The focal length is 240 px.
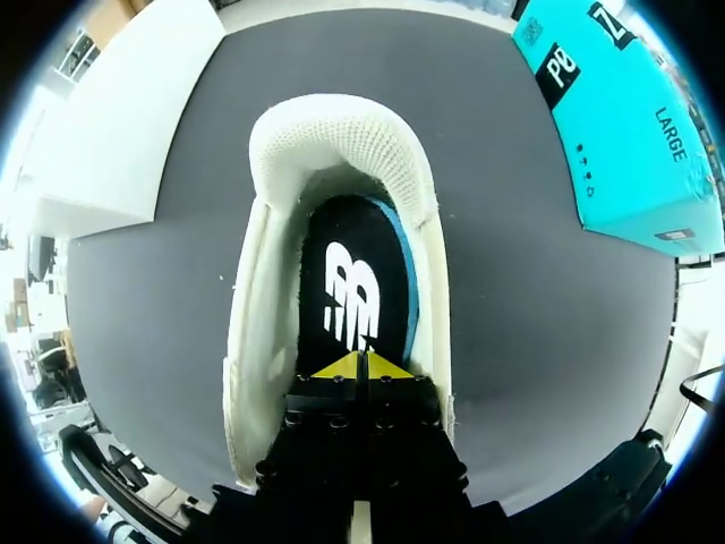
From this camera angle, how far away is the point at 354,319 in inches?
4.68

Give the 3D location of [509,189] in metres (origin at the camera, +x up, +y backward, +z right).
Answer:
(0.060, -0.154, 0.112)

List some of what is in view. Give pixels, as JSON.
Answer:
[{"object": "dark printed insole", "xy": [352, 289]}]

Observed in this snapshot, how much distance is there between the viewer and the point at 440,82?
16.1cm

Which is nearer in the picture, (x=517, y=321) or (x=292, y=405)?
(x=292, y=405)

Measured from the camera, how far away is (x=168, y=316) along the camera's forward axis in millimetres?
163

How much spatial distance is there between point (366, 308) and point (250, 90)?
23.2cm

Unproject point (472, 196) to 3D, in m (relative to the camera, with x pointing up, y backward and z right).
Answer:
(0.051, -0.155, 0.078)

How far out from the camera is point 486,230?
0.505 ft

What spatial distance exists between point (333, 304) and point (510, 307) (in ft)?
0.415

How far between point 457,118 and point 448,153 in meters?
0.039

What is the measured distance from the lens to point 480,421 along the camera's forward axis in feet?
0.483

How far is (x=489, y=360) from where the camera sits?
0.490 ft

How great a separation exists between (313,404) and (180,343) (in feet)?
0.578

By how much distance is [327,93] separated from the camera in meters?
0.165

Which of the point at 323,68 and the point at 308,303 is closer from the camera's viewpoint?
the point at 308,303

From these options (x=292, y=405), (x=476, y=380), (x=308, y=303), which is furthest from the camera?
(x=476, y=380)

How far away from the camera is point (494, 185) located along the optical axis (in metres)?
0.155
